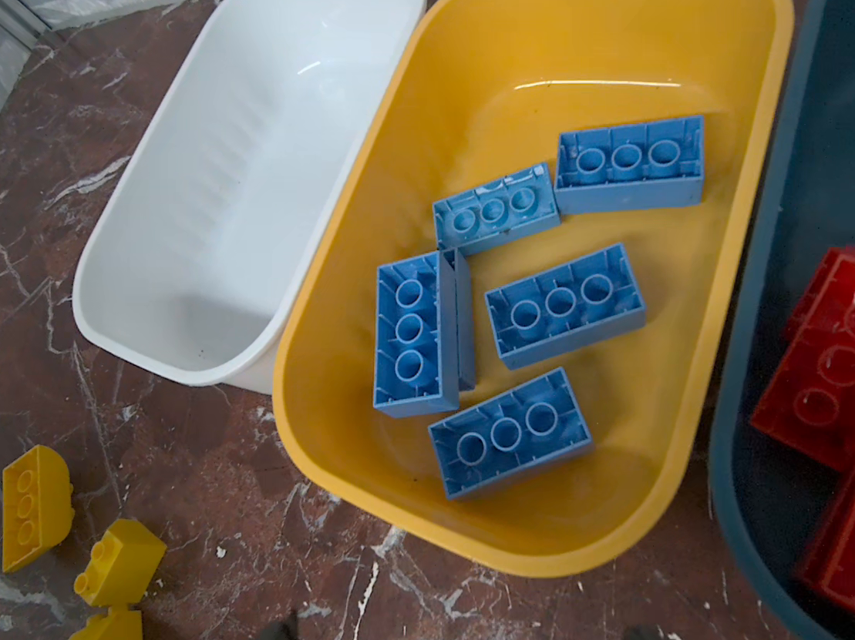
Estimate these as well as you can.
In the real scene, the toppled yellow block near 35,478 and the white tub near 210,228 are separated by 7.2 in, point to point.
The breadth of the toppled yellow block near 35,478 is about 1.7 in.
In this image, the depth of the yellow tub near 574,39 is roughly 10.5 in.
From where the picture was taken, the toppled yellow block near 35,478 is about 12.8 in away.
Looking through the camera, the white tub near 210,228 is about 14.0 in away.
